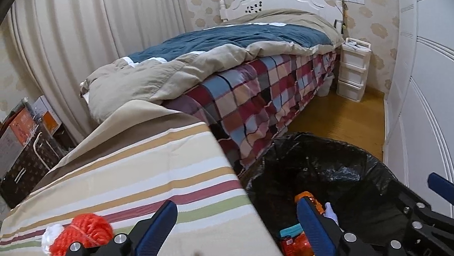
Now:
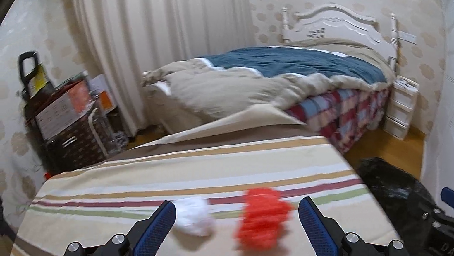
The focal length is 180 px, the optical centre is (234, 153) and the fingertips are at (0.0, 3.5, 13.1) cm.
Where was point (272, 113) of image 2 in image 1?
[138, 108]
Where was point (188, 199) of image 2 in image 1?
[51, 227]
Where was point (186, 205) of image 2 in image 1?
[49, 233]
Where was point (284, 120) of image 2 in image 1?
[153, 113]
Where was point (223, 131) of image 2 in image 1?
[98, 142]
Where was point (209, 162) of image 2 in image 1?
[87, 180]
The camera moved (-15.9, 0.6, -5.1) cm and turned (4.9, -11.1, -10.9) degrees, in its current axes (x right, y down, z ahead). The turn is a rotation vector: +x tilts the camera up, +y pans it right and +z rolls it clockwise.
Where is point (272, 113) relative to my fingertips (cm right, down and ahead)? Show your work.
Same point in image 1: (138, 108)
Lens distortion: too large to triangulate
Estimated depth ≈ 33.3 cm
Right of the camera ≈ 7.2 cm
Down from the camera ≈ -7.7 cm
Offset = (right, down, depth) - fingertips = (7.2, -7.7, 33.3) - (0.0, 3.5, 13.1) = (7.2, -11.2, 20.2) cm
Between the fingers? no
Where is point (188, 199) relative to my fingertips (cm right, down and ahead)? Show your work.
Same point in image 1: (51, 227)
Lens distortion: too large to triangulate
Estimated depth ≈ 20.2 cm
Right of the camera ≈ -5.4 cm
Down from the camera ≈ 5.3 cm
Offset = (right, down, depth) - fingertips = (-5.4, 5.3, 20.2) - (0.0, 3.5, 13.1) = (-5.4, 1.8, 7.1) cm
Between the fingers? no
